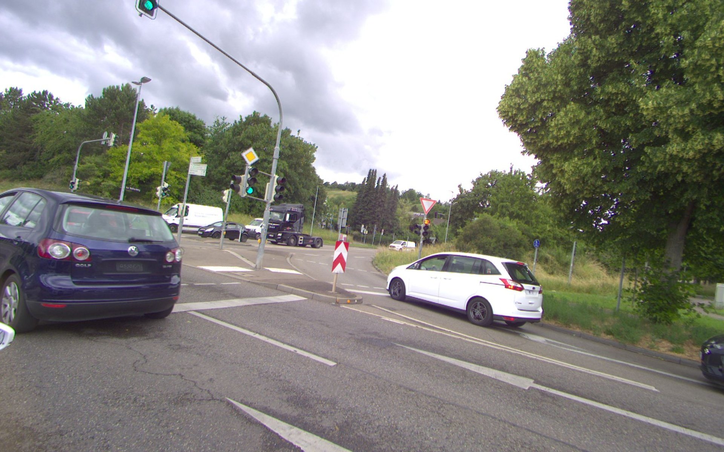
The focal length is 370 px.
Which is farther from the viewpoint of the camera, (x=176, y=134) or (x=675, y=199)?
(x=176, y=134)

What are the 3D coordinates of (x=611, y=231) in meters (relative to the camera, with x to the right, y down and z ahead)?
(7.94, -0.15, 11.91)

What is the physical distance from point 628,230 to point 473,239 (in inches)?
618

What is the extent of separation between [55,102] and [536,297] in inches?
2853

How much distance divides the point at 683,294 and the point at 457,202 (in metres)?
36.9

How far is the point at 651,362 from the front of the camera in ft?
25.5

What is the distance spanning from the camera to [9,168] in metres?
54.6

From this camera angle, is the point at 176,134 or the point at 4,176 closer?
the point at 176,134

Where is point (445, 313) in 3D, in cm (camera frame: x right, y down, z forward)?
(213, 196, 973)

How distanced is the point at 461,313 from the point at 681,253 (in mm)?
6549

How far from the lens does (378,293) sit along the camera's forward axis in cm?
1171

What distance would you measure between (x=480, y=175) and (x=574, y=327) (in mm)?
38633

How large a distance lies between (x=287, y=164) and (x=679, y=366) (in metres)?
57.3

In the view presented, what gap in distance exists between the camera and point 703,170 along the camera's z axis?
7323mm

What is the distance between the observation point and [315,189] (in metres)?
70.7

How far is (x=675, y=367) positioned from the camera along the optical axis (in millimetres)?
7718

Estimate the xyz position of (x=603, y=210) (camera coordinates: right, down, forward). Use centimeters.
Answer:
(778, -80, 1205)

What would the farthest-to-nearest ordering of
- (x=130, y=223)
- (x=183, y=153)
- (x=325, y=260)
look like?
1. (x=183, y=153)
2. (x=325, y=260)
3. (x=130, y=223)

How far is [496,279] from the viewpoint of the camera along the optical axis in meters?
8.54

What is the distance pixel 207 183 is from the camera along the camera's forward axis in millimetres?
56054

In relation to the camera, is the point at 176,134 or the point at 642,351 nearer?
the point at 642,351

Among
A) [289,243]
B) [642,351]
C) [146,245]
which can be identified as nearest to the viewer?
[146,245]

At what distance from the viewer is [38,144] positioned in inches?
2006
